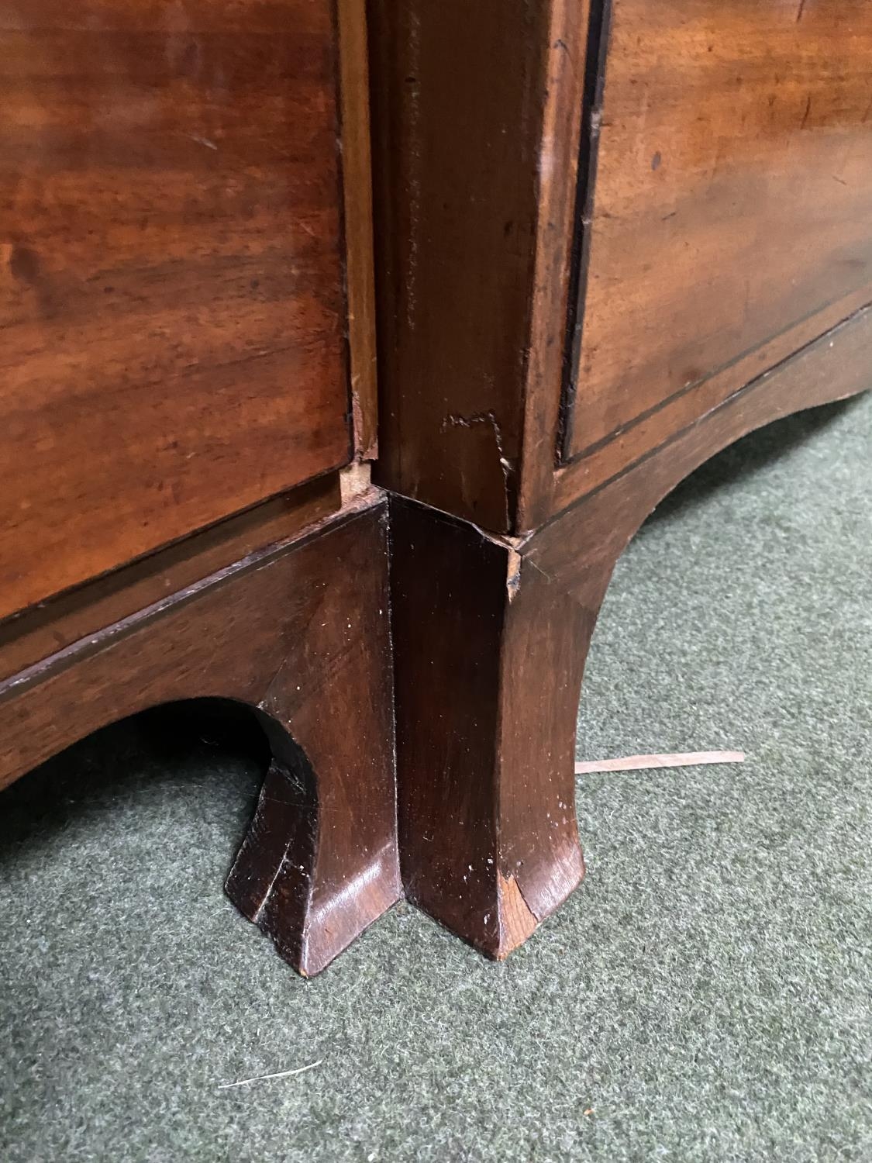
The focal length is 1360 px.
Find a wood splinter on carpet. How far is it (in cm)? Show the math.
Pixel: (660, 762)
Edge pixels: (576, 767), (744, 755)
Span in pixels = √((744 − 576)² + (767 − 755)²) = 168 px
Real span ≈ 6.0 cm
Depth = focal length × real span / span in pixels = 1360 × 6.0 / 168 = 48.6 cm
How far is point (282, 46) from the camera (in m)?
0.295
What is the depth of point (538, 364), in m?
0.324
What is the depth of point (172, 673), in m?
0.333
